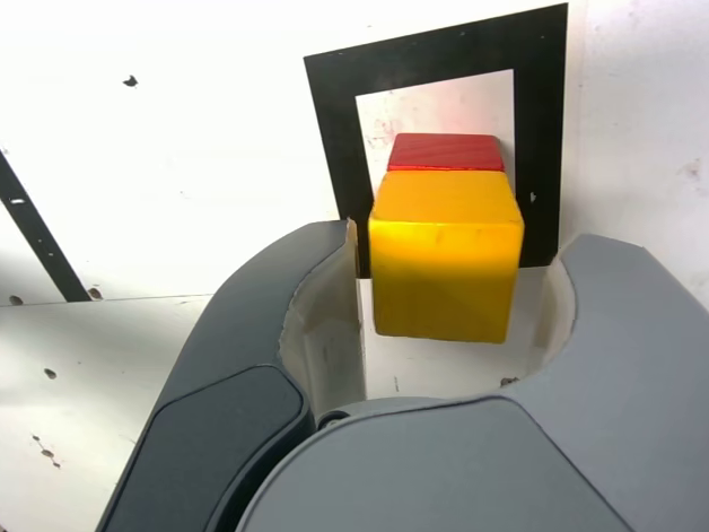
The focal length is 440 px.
Find the distance between the surface at 174,33 and the surface at 127,19. A rough figure will do.
2 centimetres.
which one closer to camera, the surface at 174,33 or the surface at 169,250?
a: the surface at 174,33
b: the surface at 169,250
a
What's the range from the camera to the surface at 550,402?
a: 6 centimetres
b: 3 centimetres
a
Tell me which of the surface at 487,38 and the surface at 11,453 sits nearer to the lens.
a: the surface at 487,38
b: the surface at 11,453
a
Determine whether the surface at 162,224 is positioned at a distance of less than 10 centimetres from the camera.
a: No
b: Yes
a
how far is it the surface at 169,250 to the surface at 11,453
a: 140 centimetres
b: 67 centimetres
c: 295 centimetres
d: 32 centimetres
d
Let me know the depth of the surface at 127,19.
a: 9 centimetres
b: 18 centimetres
b
